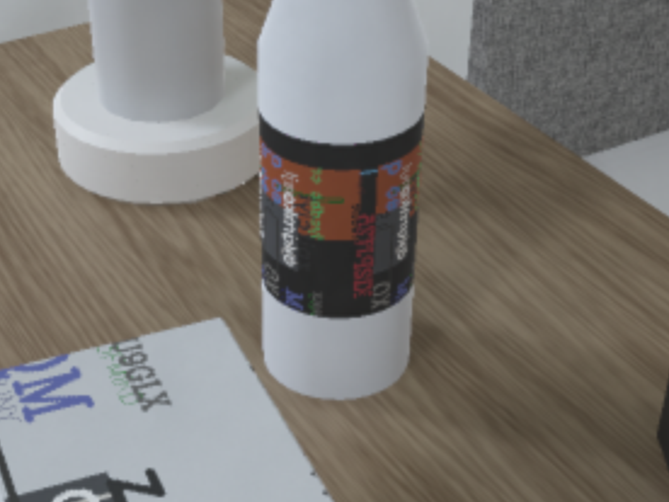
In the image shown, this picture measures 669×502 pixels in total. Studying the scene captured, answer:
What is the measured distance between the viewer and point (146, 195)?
647 millimetres

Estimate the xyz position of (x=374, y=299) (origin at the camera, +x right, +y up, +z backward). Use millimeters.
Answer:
(15, -18, -513)

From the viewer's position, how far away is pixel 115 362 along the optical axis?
286mm

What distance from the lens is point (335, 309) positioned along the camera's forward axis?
1.679ft

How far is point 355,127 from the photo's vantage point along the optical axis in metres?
0.469

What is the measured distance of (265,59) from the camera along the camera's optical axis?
473 millimetres

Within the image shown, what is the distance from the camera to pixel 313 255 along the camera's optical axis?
0.500 m

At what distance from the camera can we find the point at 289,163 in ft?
1.587

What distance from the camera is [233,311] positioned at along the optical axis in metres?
0.584

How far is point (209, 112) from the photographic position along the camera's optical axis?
660 millimetres
